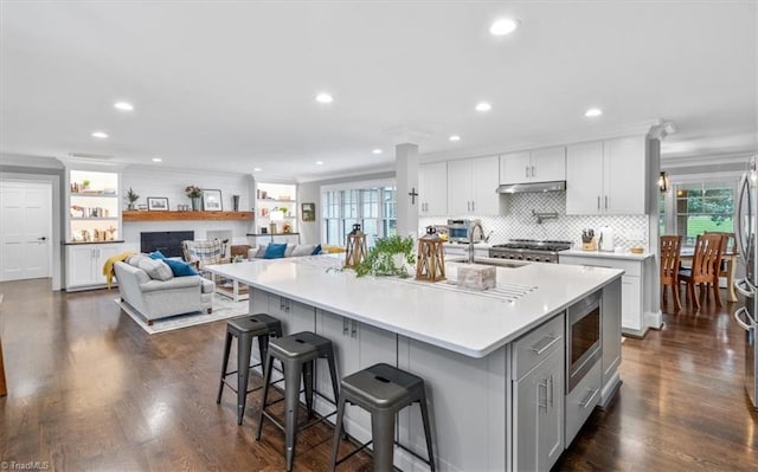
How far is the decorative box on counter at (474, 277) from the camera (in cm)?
228.1
